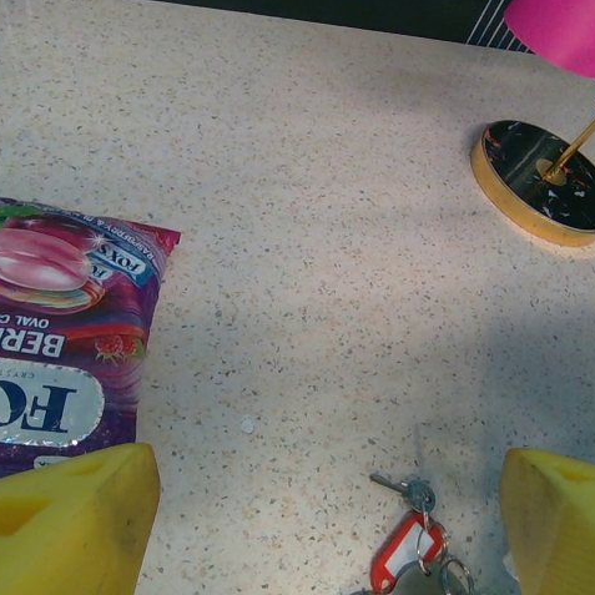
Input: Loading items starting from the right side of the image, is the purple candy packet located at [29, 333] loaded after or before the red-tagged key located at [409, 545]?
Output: after
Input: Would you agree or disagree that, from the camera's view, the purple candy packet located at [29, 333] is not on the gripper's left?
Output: disagree
